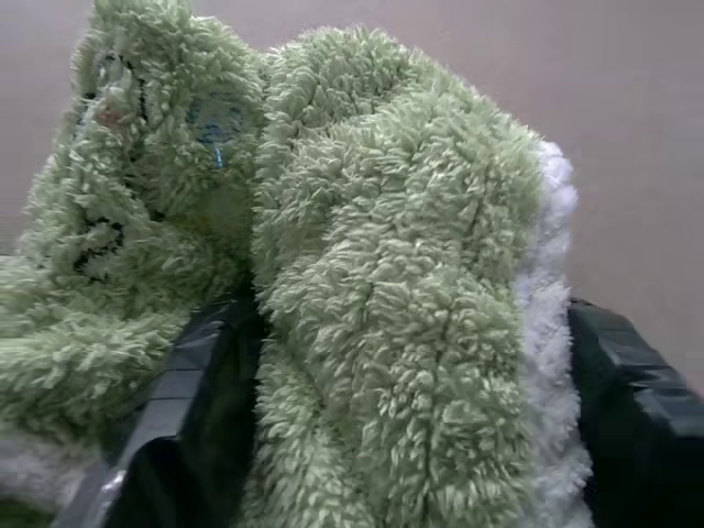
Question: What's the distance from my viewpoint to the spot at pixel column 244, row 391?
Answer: 7.5 cm

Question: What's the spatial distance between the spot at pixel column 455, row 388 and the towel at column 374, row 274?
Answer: 2.1 cm

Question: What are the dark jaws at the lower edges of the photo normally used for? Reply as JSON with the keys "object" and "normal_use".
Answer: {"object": "gripper jaws", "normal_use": "grasping and holding things"}

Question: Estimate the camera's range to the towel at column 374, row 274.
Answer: 6.7 cm

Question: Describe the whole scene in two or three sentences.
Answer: A fluffy, pale green cloth with a white edge fills much of the view, bunched up around the dark gripper fingers. On the left, part of the cloth has blue, dark and orange-pink markings. Behind it is a plain, dull pinkish-grey surface.

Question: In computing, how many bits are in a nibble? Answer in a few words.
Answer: Four bits

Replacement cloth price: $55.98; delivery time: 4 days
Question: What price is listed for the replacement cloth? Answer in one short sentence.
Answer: The replacement cloth is listed at $55.98.

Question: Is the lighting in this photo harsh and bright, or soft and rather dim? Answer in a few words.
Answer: Soft and rather dim

